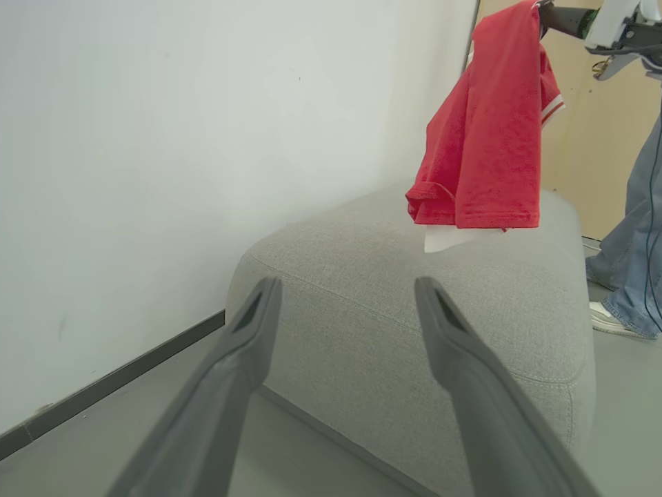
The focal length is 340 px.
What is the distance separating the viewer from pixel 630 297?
96.1 cm

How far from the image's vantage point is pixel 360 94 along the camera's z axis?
1120 millimetres

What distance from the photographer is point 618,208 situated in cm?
161.8

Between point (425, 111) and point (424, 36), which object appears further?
point (425, 111)

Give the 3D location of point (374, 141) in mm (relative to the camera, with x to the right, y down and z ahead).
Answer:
(165, -409, 1287)

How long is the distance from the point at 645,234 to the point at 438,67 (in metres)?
1.11

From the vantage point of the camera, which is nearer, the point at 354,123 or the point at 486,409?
the point at 486,409

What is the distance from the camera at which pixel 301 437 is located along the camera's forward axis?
644 millimetres

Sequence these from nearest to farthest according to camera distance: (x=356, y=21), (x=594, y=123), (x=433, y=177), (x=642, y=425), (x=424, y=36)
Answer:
(x=433, y=177)
(x=642, y=425)
(x=356, y=21)
(x=424, y=36)
(x=594, y=123)

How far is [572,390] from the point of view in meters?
0.36

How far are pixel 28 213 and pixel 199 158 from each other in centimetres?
30.9

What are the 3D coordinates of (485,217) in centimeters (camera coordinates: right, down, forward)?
(18.2, -3.6, 38.5)

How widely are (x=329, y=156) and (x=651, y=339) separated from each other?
48.07 inches

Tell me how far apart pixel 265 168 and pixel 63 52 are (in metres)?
0.45

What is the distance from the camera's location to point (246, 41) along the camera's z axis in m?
0.73

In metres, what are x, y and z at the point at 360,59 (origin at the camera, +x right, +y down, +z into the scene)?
(0.092, -0.590, 1.060)

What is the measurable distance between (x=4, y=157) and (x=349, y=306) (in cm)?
52.9

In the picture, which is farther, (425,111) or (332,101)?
(425,111)

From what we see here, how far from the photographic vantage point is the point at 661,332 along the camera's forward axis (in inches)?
37.83

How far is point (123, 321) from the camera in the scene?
27.25 inches

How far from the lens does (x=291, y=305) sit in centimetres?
51.2

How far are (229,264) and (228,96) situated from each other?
39.4 centimetres

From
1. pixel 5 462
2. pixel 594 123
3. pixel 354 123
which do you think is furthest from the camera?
pixel 594 123
